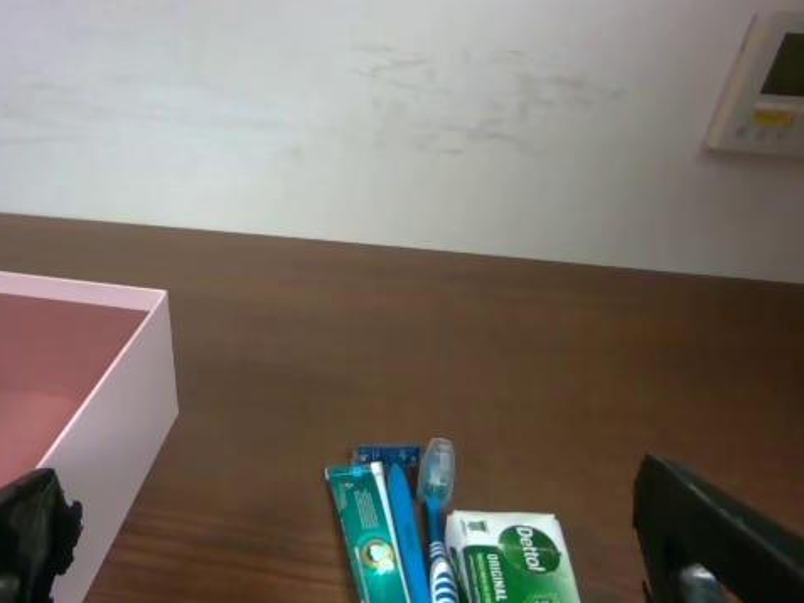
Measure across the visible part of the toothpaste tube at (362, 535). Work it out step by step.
True size ≈ 2.3 cm
Edge pixels: (346, 539), (392, 529)
Size in the image = √((392 - 346)² + (539 - 529)²) = 47 px
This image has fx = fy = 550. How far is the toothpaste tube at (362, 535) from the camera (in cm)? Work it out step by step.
Distance from the camera = focal length · true size / size in the image = 550 · 2.3 / 47 = 26.9 cm
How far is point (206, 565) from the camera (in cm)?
26.6
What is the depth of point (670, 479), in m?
0.08
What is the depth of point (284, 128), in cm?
58.2
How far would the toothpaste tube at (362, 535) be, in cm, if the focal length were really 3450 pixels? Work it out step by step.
Distance from the camera = focal length · true size / size in the image = 3450 · 2.3 / 47 = 168.8 cm
